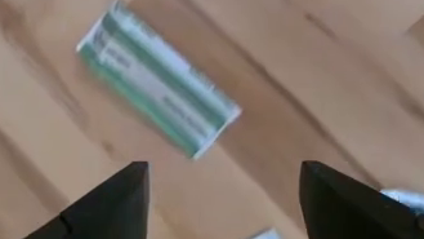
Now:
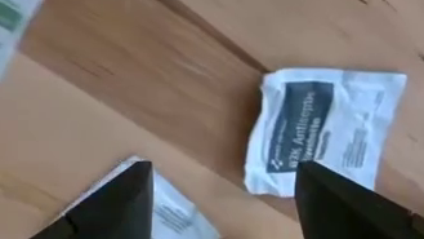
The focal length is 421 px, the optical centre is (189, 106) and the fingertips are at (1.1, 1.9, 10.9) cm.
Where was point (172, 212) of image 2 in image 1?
out of view
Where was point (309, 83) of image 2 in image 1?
[415, 203]
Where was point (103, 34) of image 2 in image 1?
[272, 142]
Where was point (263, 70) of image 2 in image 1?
[380, 187]
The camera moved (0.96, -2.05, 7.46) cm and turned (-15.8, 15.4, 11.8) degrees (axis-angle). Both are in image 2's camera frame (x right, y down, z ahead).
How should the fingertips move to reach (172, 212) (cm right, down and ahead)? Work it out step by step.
Match in image 1: out of view, so can't triangulate
Estimated depth ≈ 16.9 cm
Right of the camera = (x − centre x) × depth ÷ focal length = (172 − 189) × 16.9 ÷ 421 = -0.7 cm
Down from the camera = (y − centre y) × depth ÷ focal length = (212 − 106) × 16.9 ÷ 421 = 4.3 cm
From the fingertips = (right, down, depth) − fingertips = (-0.7, 4.3, 16.9) − (1.1, 1.9, 10.9) = (-1.8, 2.4, 6.0) cm
Between the fingers? no
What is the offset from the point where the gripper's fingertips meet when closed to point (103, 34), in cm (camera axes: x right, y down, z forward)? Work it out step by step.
Match in image 1: (272, 142)
Lens distortion: small
Corrected for the turn = (272, 142) rotated by (15.8, -15.4, -11.8) degrees = (152, 19)
Disparity in x = 152 − 103 = 49 px
Pixels from centre = 152 − 189 = -37 px
Depth = (focal length × move right − pixels from centre × move ahead) ÷ disparity = (421 × 0.96 − (-37) × 7.46) ÷ 49 = (404.16 − (-276.02)) ÷ 49 = 680.18 ÷ 49 = 13.9 cm
Right of the camera = (x − centre x) × depth ÷ focal length = (103 − 189) × 13.9 ÷ 421 = -2.8 cm
Down from the camera = (y − centre y) × depth ÷ focal length = (34 − 106) × 13.9 ÷ 421 = -2.4 cm
From the fingertips = (right, down, depth) − fingertips = (-2.8, -2.4, 13.9) − (1.1, 1.9, 10.9) = (-3.9, -4.3, 3.0) cm
Between the fingers? no
